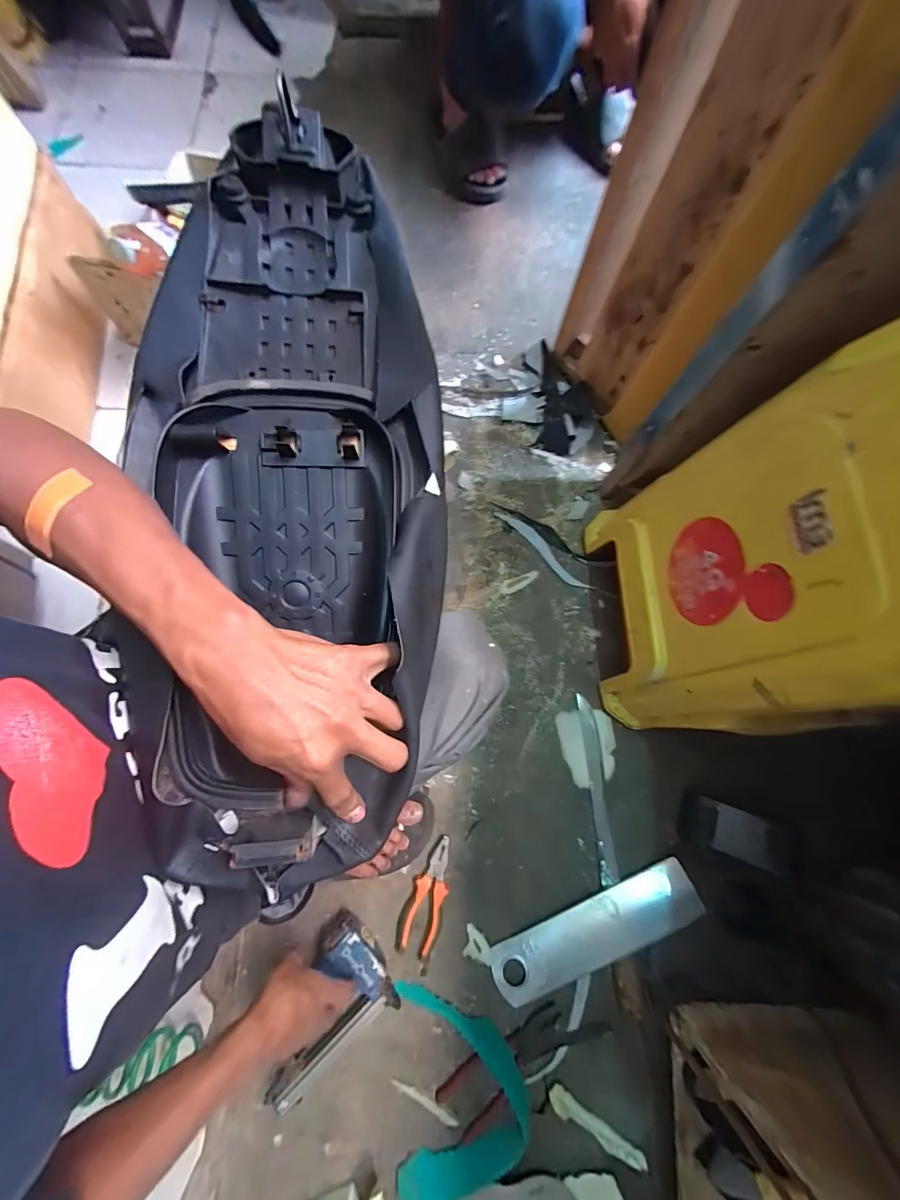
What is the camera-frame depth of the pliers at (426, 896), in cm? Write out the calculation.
Opposite edges: (448, 836), (417, 960)
Actual size across the view ≈ 18.8 cm
Size in the image = √((448 − 417)² + (960 − 836)²) = 128 px
Focal length ≈ 410 px
Depth = focal length × actual size / size in the image = 410 × 18.8 / 128 = 60.2 cm
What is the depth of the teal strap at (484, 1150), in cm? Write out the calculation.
Opposite edges: (424, 986), (424, 1199)
Actual size across the view ≈ 28.6 cm
Size in the image = 1199 − 986 = 213 px
Depth = focal length × actual size / size in the image = 410 × 28.6 / 213 = 55.1 cm
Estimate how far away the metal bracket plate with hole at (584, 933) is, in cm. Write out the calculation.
Opposite edges: (496, 985), (693, 884)
Actual size across the view ≈ 31.7 cm
Size in the image = √((693 − 496)² + (985 − 884)²) = 221 px
Depth = focal length × actual size / size in the image = 410 × 31.7 / 221 = 58.8 cm
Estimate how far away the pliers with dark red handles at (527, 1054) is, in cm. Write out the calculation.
Opposite edges: (459, 1141), (607, 1022)
Actual size across the view ≈ 26.2 cm
Size in the image = √((607 − 459)² + (1141 − 1022)²) = 190 px
Depth = focal length × actual size / size in the image = 410 × 26.2 / 190 = 56.5 cm
